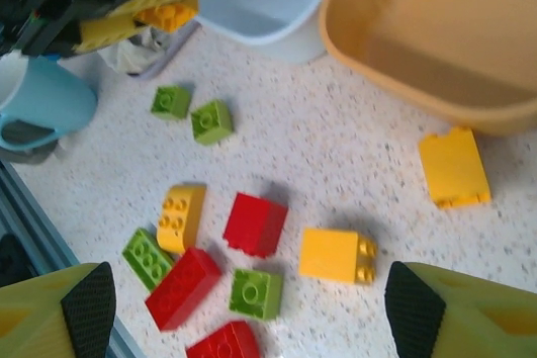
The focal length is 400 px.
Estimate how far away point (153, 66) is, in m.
0.450
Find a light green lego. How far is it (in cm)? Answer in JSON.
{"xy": [212, 125], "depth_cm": 36.4}
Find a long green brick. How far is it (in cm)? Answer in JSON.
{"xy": [149, 262], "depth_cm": 36.5}
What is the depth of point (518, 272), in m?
0.224
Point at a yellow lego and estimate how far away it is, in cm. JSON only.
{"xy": [457, 181], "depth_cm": 22.8}
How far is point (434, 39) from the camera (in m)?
0.293
